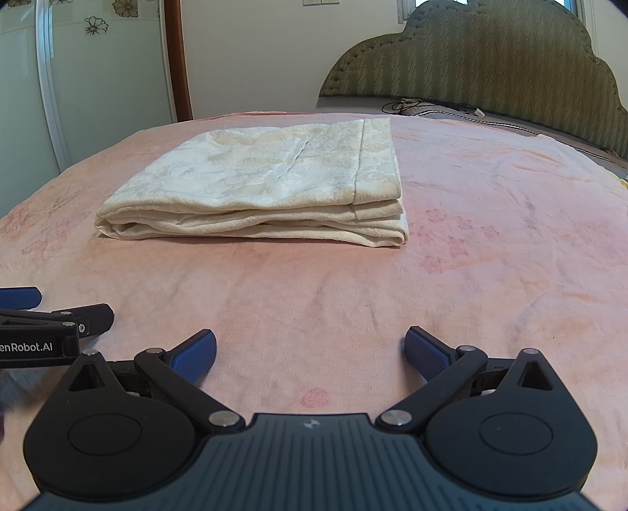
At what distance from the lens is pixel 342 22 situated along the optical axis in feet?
3.171

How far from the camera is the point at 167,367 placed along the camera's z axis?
0.248ft

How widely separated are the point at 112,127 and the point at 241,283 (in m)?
1.233

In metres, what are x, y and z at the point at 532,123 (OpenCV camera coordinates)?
(1.280, -0.857, 1.218)

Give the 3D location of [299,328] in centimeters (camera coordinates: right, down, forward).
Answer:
(-0.9, 3.4, 15.9)

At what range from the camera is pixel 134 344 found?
151 millimetres

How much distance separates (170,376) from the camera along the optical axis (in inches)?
2.81

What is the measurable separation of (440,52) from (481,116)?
400mm

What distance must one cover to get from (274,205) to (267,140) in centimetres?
17.5

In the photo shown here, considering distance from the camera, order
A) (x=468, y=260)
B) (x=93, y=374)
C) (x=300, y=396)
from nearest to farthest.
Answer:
(x=93, y=374) < (x=300, y=396) < (x=468, y=260)

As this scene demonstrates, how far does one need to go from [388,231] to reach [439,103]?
138.9 cm

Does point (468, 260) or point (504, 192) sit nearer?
point (468, 260)

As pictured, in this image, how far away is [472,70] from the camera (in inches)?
42.10

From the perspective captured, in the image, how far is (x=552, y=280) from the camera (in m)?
0.170

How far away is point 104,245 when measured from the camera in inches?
9.10

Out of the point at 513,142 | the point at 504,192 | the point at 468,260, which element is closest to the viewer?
the point at 468,260

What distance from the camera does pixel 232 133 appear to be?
1.146 ft

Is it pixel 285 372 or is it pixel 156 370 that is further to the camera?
pixel 285 372

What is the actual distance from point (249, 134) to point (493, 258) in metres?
0.320

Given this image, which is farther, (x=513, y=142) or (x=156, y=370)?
(x=513, y=142)

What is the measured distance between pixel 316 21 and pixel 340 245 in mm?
1324

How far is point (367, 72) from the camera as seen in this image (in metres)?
1.108

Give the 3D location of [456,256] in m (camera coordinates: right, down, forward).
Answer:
(0.103, -0.008, 0.197)
